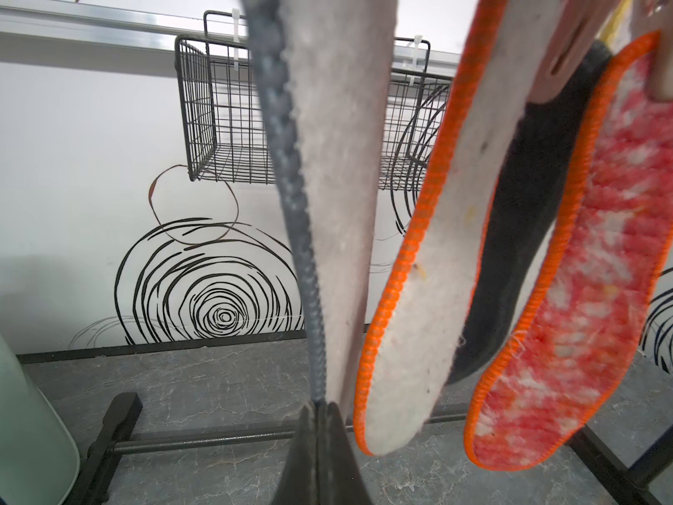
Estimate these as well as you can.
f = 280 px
<question>Is pixel 605,114 more than 8 cm from where the picture was taken?
a. No
b. Yes</question>
<answer>b</answer>
<question>Pixel 162,304 and pixel 532,400: which of them is farther from the lens?
a. pixel 162,304
b. pixel 532,400</question>
<answer>a</answer>
<question>Along the camera's optical axis, how much farther is pixel 198,406 than pixel 178,67?
a. 33.4 cm
b. 18.6 cm</question>
<answer>b</answer>
<question>distance from camera to pixel 11,471?
a. 10.7 cm
b. 20.8 cm</question>
<answer>b</answer>
